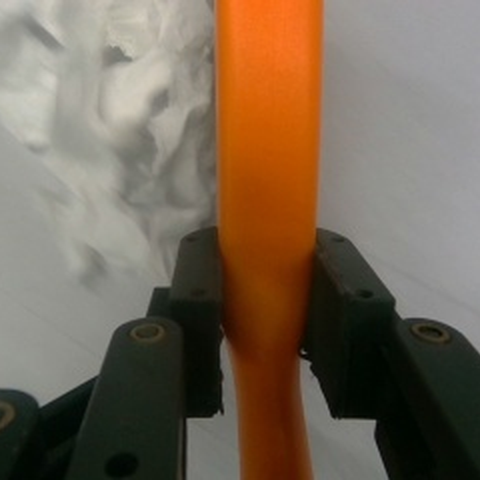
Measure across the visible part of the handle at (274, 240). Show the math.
Real size ≈ 2.1 cm
Edge pixels: (219, 240), (315, 240)
Size in the image = 315 - 219 = 96 px
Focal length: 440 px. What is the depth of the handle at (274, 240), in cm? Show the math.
Distance = focal length × real size / size in the image = 440 × 2.1 / 96 = 9.6 cm
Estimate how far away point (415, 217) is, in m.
0.15
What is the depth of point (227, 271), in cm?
9.6
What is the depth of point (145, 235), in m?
0.17
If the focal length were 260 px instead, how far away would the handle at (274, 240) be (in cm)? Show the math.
Distance = focal length × real size / size in the image = 260 × 2.1 / 96 = 5.7 cm
